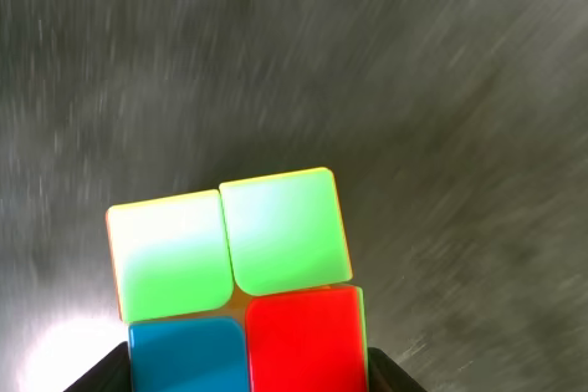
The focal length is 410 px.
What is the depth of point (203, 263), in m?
0.083
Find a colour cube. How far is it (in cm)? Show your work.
Location: (245, 242)
Edges: (125, 321), (357, 288)
Span in the image = sqrt((357 - 125)^2 + (321 - 288)^2) = 234 px
Physical span: about 4.7 cm
Depth = focal length * physical span / span in the image = 410 * 4.7 / 234 = 8.2 cm
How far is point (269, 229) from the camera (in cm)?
8.3
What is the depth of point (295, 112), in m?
0.156
